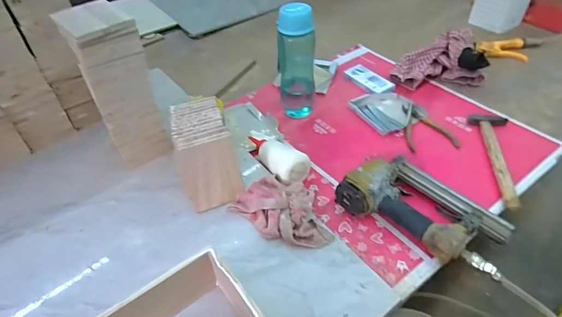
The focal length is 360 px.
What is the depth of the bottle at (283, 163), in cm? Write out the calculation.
Opposite edges: (248, 138), (308, 175)
True size ≈ 13.2 cm
Size in the image = √((308 − 248)² + (175 − 138)²) = 70 px
Depth = focal length × true size / size in the image = 360 × 13.2 / 70 = 67.9 cm
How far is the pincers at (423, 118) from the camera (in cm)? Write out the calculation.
Opposite edges: (406, 140), (458, 141)
True size ≈ 11.0 cm
Size in the image = √((458 − 406)² + (141 − 140)²) = 52 px
Depth = focal length × true size / size in the image = 360 × 11.0 / 52 = 76.2 cm
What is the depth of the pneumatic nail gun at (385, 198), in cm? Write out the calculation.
Opposite edges: (346, 174), (512, 233)
True size ≈ 28.1 cm
Size in the image = √((512 − 346)² + (233 − 174)²) = 176 px
Depth = focal length × true size / size in the image = 360 × 28.1 / 176 = 57.5 cm
